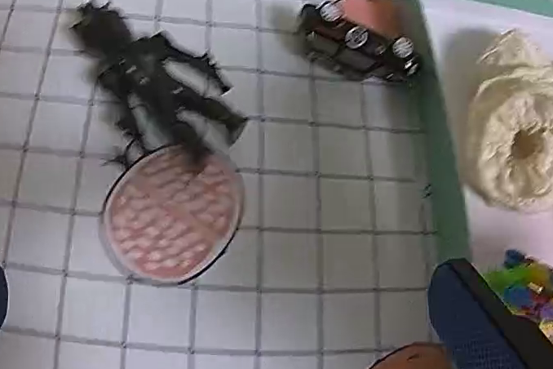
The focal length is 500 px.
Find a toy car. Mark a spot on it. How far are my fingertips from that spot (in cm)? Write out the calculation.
Where the fingertips would meet: at (215, 251), depth ≈ 13.1 cm
Toy car: at (346, 46), depth ≈ 25.8 cm
Forward = object depth - fingertip depth = 25.8 - 13.1 = 12.7 cm
Right of the fingertips ≈ 6.9 cm
Down from the fingertips ≈ -7.4 cm
Distance = sqrt(forward^2 + right^2 + down^2) = sqrt(12.7^2 + 6.9^2 + (-7.4)^2) = 16.2 cm
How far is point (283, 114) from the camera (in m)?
0.264
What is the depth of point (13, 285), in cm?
20.6
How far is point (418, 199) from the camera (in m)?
0.251
